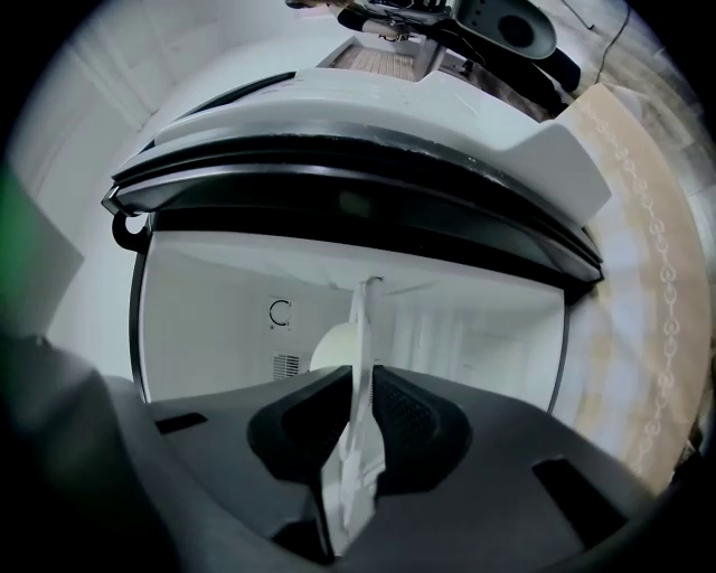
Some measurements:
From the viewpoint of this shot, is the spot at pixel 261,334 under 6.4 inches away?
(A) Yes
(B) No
B
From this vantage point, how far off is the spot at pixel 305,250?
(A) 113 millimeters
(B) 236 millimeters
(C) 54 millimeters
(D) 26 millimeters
A
